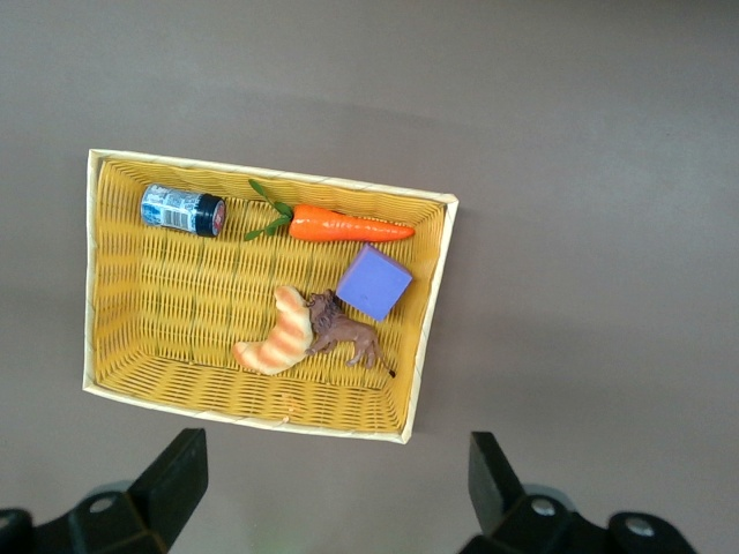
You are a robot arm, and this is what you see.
Prompt: Two boxes are each made to snugly fit one item, the purple block at pixel (373, 283) or the yellow basket at pixel (173, 294). Which box is made for the yellow basket at pixel (173, 294), the smaller box or the bigger box?
Response: The bigger box

Prompt: Along a one-metre shelf, which could you line up fewer of, end to end: the purple block at pixel (373, 283) or the yellow basket at pixel (173, 294)?
Response: The yellow basket

